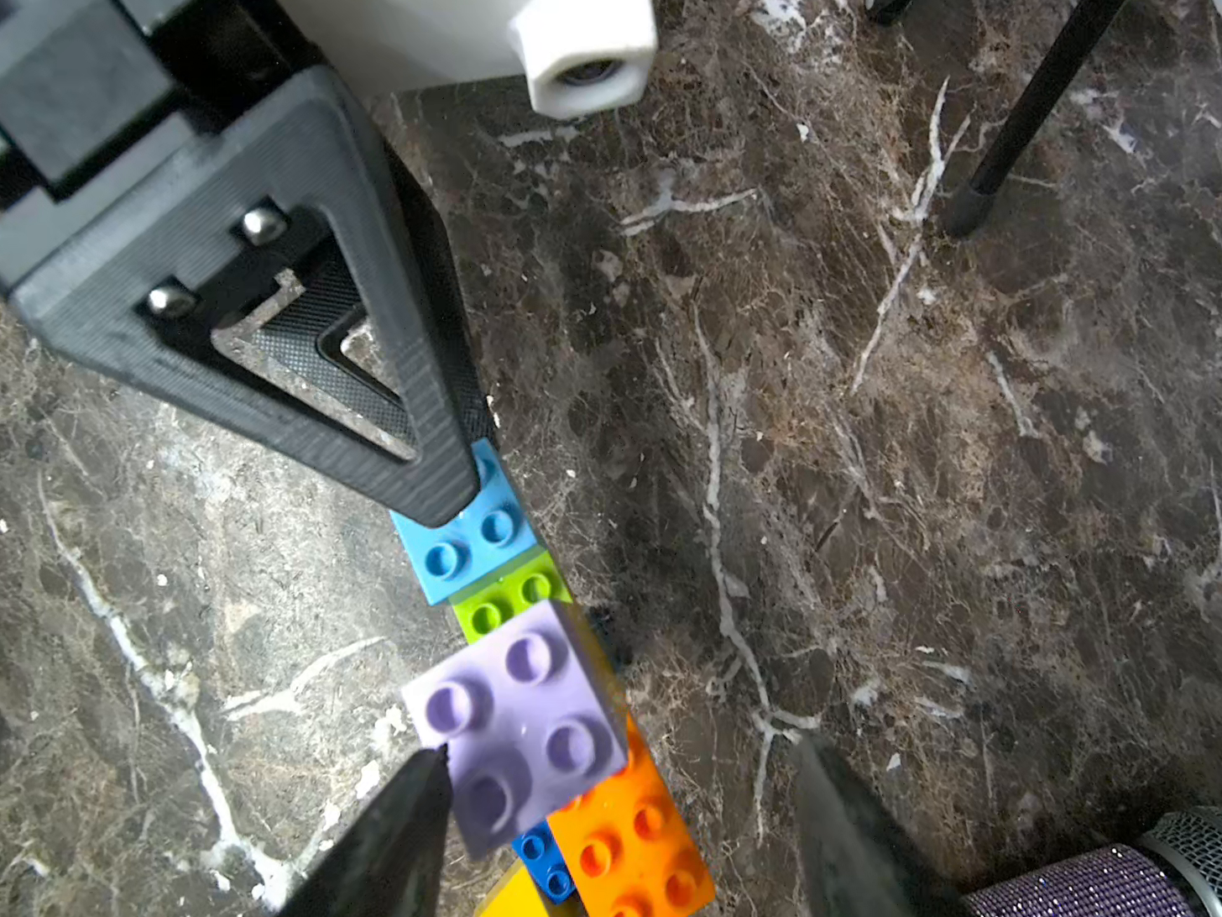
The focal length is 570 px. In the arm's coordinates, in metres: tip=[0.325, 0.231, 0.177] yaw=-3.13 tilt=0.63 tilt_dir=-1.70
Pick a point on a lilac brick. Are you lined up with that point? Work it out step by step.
Lilac brick: pixel (517, 709)
Where the gripper would land if it went straight down: (610, 749)
Offset right in the picture ~ -0.017 m
Offset up in the picture ~ 0.007 m
Picture right, in the arm's axes = (cos(yaw), sin(yaw)) = (cos(-3.13), sin(-3.13)) = (-1.000, -0.012)
Picture up, in the arm's axes = (-sin(yaw), cos(yaw)) = (0.012, -1.000)
Move = offset right * picture right + offset up * picture up = -0.017 * (-1.000, -0.012) + 0.007 * (0.012, -1.000) = (0.017, -0.007) m
New position = tip + move = (0.325, 0.231) + (0.017, -0.007) = (0.342, 0.224) m
Distance to move = sqrt(0.017**2 + (-0.007)**2) = 0.018 m
Lined up (within 0.02 m)? 0.018 < 0.02, so yes
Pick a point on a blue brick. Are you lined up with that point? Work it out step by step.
Blue brick: pixel (456, 552)
Where the gripper would land if it went straight down: (610, 749)
Offset right in the picture ~ -0.036 m
Offset up in the picture ~ 0.034 m
Picture right, in the arm's axes = (cos(yaw), sin(yaw)) = (cos(-3.13), sin(-3.13)) = (-1.000, -0.012)
Picture up, in the arm's axes = (-sin(yaw), cos(yaw)) = (0.012, -1.000)
Move = offset right * picture right + offset up * picture up = -0.036 * (-1.000, -0.012) + 0.034 * (0.012, -1.000) = (0.036, -0.034) m
New position = tip + move = (0.325, 0.231) + (0.036, -0.034) = (0.361, 0.197) m
Distance to move = sqrt(0.036**2 + (-0.034)**2) = 0.050 m
Lined up (within 0.02 m)? 0.050 >= 0.02, so no
